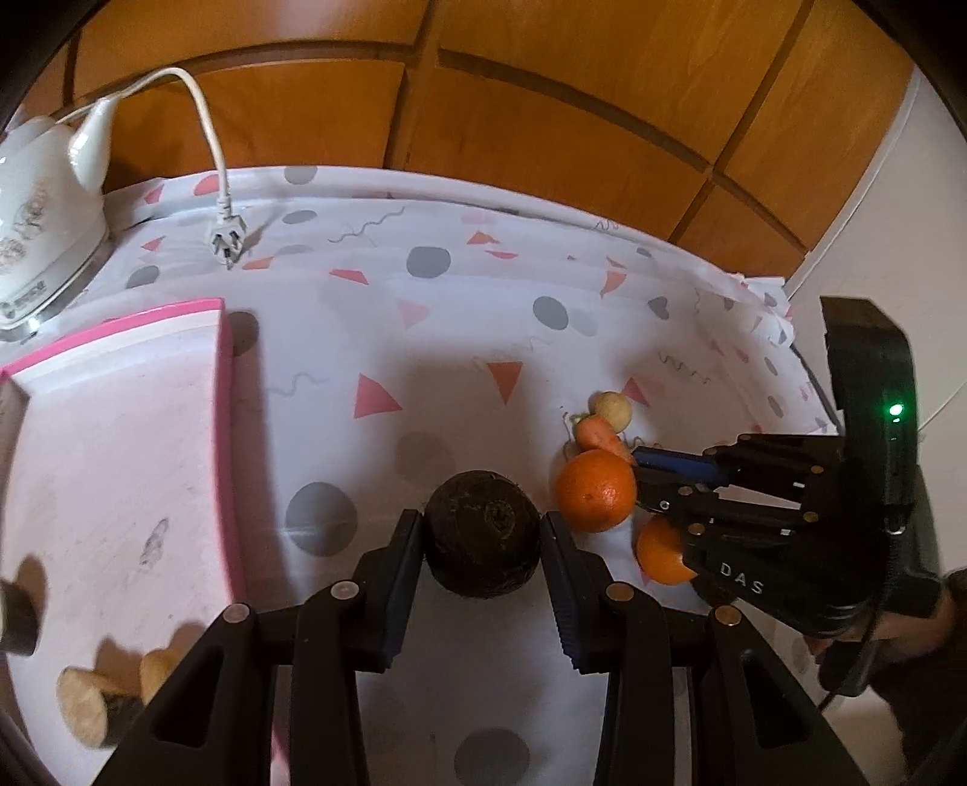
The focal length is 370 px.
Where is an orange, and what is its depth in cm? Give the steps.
Position in the image: (596, 487)
Endpoints: (588, 450), (604, 530)
Size in pixels = √((604 − 588)² + (530 − 450)²) = 82 px
Physical size ≈ 3.8 cm
Distance from the camera = focal length × physical size ÷ size in pixels = 370 × 3.8 ÷ 82 = 17.1 cm
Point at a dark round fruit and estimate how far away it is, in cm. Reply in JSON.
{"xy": [481, 530], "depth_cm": 11.1}
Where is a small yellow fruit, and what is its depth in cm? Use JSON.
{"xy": [609, 405], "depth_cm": 21.2}
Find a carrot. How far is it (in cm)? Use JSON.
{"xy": [592, 432], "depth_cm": 19.8}
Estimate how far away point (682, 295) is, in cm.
33.9
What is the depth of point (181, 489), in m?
0.120
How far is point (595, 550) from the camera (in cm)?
17.1
